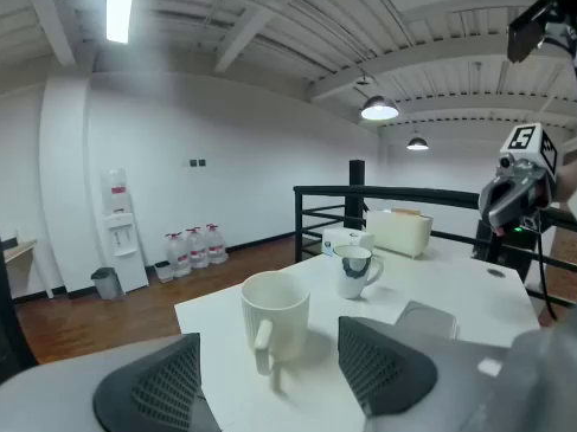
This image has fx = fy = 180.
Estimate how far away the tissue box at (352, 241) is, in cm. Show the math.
True size: about 15.1 cm
Edge pixels: (322, 241), (373, 241)
Apparent size = 373 - 322 = 51 px
Depth = focal length * true size / apparent size = 180 * 15.1 / 51 = 53.3 cm
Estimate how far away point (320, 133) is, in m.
2.622
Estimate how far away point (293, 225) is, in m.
2.809
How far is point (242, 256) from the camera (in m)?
2.306
